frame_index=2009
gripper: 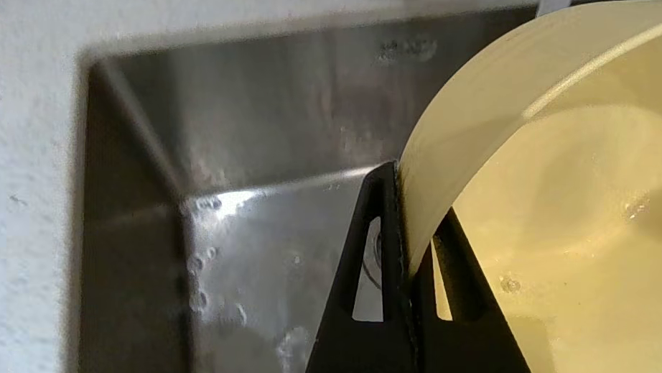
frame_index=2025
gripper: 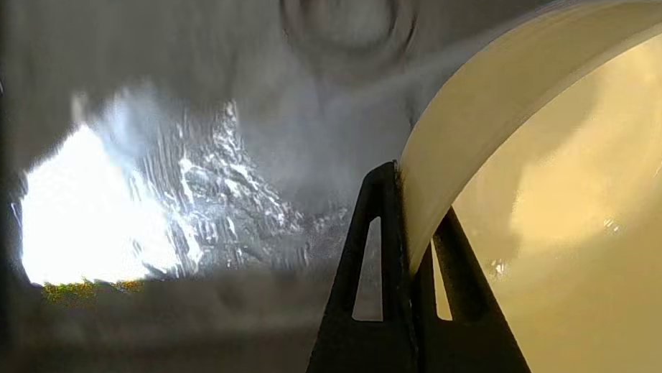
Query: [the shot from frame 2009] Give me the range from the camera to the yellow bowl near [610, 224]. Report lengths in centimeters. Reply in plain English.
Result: It's roughly 16.0 cm from the lens.
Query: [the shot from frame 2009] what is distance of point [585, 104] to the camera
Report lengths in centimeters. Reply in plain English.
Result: Its depth is about 14.5 cm.
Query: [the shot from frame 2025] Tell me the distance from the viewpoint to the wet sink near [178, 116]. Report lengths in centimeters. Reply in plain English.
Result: I'd estimate 34.9 cm.
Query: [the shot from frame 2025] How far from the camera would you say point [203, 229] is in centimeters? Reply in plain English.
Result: Its depth is about 35.9 cm.
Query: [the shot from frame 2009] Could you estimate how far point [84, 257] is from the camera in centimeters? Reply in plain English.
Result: About 28.5 cm.
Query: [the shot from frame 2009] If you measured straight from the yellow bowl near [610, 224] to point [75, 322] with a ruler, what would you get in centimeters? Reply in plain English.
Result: Around 26.7 cm, point to point.
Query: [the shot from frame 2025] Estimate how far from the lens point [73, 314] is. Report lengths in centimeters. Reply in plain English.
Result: 33.0 cm or so.
